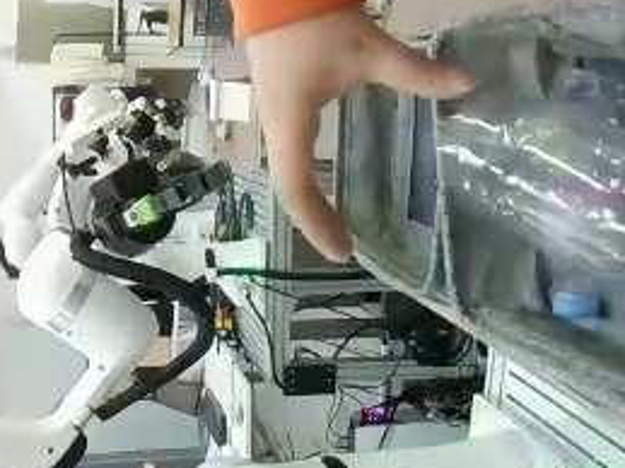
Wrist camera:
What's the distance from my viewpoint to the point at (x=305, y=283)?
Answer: 2278 mm
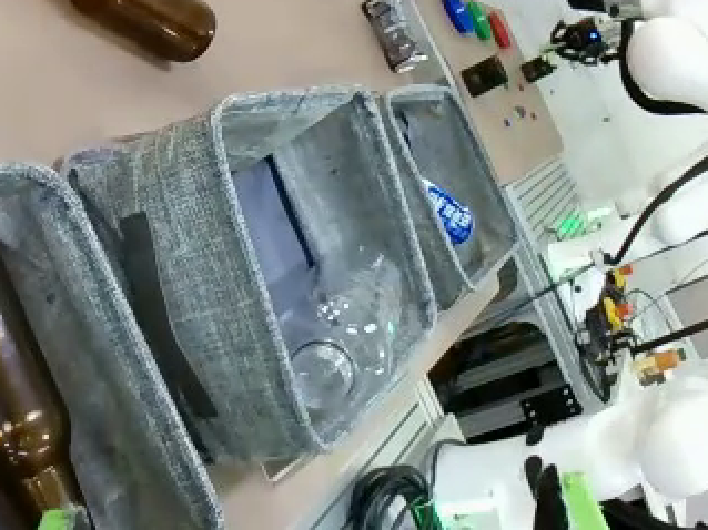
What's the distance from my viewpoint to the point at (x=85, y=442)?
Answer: 404 mm
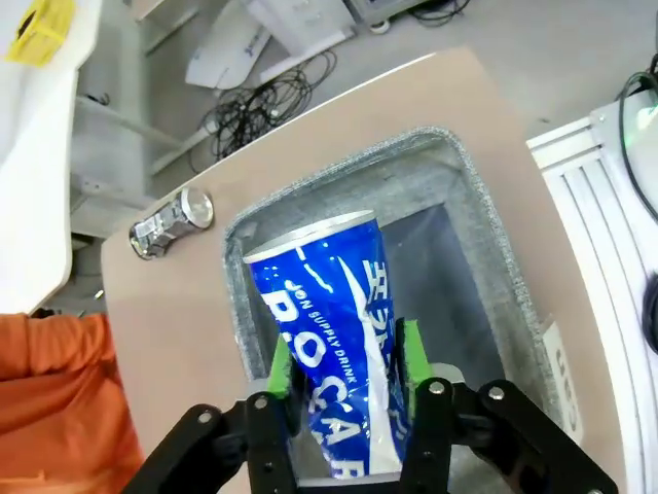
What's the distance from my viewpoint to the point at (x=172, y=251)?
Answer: 463 mm
